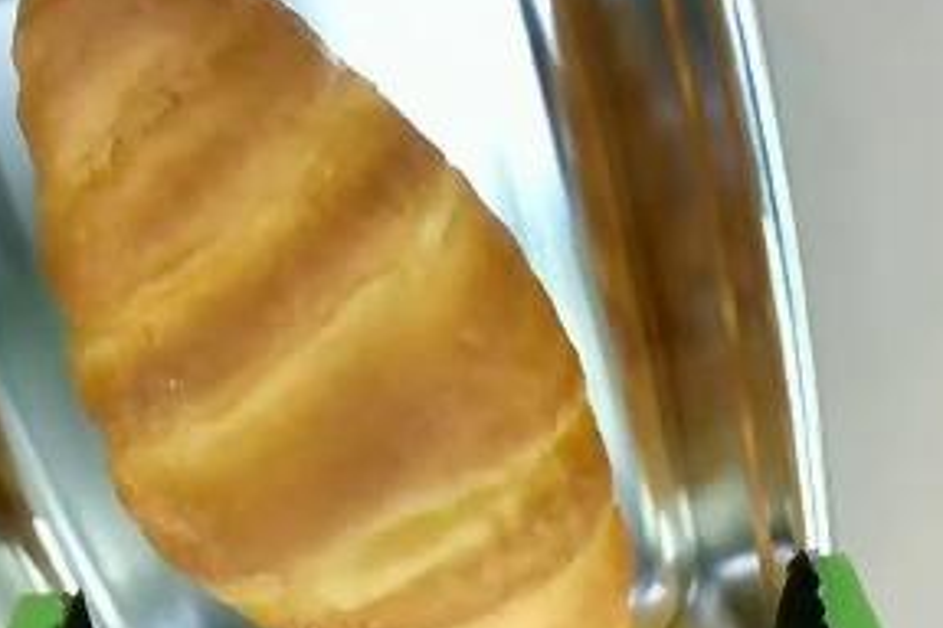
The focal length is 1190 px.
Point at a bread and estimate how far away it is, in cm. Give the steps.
Pixel: (329, 371)
Edge pixels: (90, 411), (511, 246)
Span in pixels = √((511 − 90)² + (411 − 246)²) = 452 px
True span ≈ 5.9 cm
Depth = focal length × true span / span in pixels = 1190 × 5.9 / 452 = 15.5 cm
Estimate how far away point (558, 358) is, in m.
0.159
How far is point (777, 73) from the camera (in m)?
0.186
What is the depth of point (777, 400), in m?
0.147
